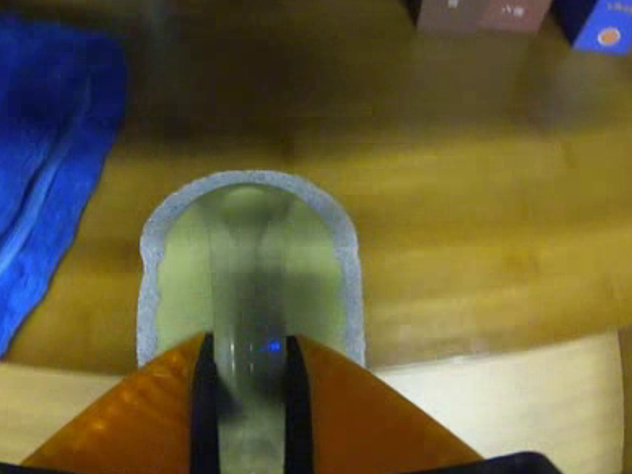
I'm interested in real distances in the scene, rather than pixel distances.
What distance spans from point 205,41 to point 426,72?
123 mm

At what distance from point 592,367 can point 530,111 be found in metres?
0.204

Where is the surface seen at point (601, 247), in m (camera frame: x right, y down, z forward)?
(0.135, 0.013, 0.229)

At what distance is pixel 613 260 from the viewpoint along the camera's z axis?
8.93 inches

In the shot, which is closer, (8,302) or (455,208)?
(8,302)

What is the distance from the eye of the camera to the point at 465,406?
12.39 inches

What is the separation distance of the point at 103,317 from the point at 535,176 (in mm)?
211

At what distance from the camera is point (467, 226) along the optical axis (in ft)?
0.768

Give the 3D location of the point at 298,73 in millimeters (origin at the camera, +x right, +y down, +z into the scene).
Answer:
(-8, -95, 261)

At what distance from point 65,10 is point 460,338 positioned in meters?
0.307

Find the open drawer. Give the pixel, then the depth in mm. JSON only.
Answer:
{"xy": [519, 421], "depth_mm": 311}

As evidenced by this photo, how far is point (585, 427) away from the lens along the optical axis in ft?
1.000

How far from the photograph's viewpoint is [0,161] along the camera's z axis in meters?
0.184

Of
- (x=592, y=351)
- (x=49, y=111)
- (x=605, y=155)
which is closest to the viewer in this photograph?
(x=49, y=111)

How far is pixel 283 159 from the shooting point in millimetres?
245

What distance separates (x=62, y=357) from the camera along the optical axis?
0.700 feet

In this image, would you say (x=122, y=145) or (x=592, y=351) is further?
(x=592, y=351)

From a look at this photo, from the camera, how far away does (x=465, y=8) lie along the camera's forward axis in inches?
9.88

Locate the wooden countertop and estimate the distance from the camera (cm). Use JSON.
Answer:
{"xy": [502, 169], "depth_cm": 24.3}
